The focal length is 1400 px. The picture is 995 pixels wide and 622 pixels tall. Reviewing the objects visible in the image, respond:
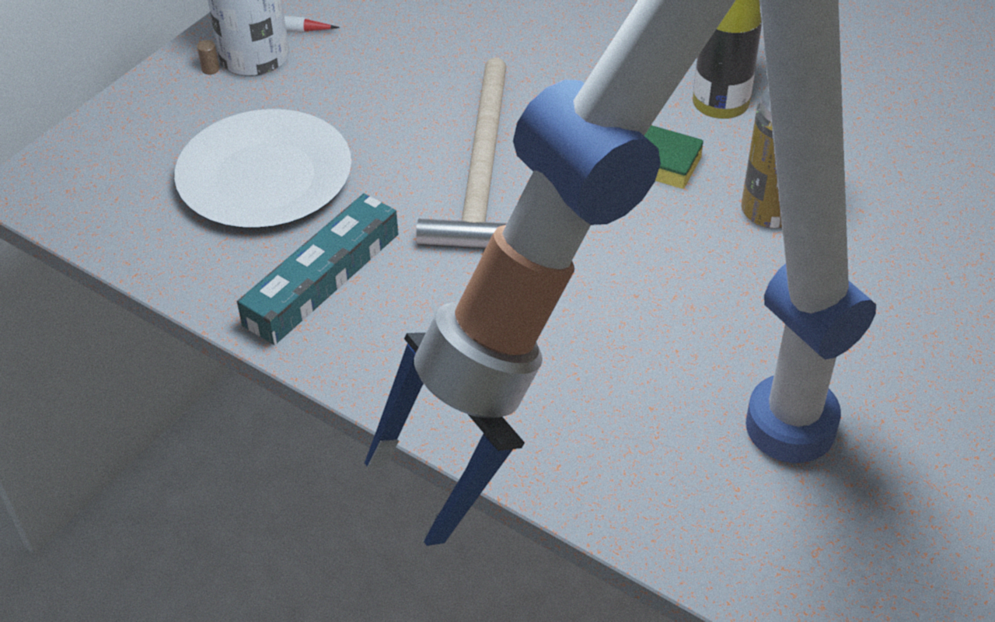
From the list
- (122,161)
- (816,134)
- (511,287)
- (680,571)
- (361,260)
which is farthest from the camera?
(122,161)

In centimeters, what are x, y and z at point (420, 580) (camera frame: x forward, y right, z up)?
(212.8, -11.8, -41.0)

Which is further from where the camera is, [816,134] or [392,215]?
[392,215]

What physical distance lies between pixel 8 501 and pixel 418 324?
0.994 m

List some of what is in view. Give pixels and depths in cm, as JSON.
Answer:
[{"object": "cylinder", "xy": [207, 57], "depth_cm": 160.4}, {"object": "box", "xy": [318, 268], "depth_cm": 136.0}]

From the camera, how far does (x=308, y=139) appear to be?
1.530 m

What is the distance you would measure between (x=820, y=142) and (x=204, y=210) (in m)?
0.725

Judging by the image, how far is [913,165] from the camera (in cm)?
150.6

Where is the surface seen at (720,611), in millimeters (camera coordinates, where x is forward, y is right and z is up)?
(1143, 182, -246)

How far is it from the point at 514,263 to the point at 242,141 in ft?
2.479

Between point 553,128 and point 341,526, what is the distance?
1.468m

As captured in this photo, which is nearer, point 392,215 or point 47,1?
point 392,215

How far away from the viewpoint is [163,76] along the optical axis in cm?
162.3

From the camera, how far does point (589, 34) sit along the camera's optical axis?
5.473 ft

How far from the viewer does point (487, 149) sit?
1.494 meters

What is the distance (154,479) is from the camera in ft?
7.414

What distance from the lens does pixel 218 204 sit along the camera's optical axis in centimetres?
146.3

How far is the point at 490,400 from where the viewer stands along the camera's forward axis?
34.88 inches
